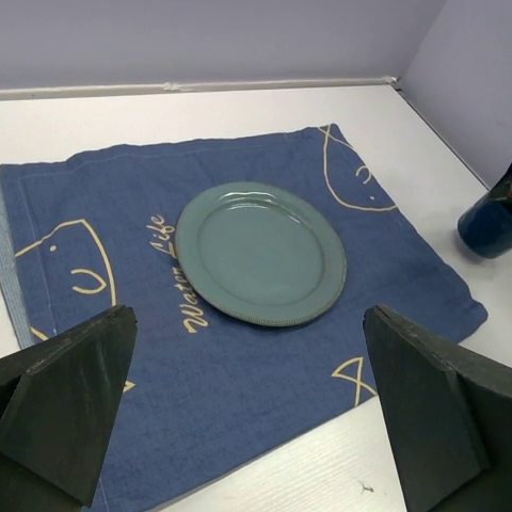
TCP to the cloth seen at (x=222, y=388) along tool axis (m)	0.084
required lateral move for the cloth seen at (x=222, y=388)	left
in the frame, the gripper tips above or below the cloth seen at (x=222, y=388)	above
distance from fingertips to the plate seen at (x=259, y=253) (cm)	38.0
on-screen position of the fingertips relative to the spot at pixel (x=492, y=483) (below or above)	above
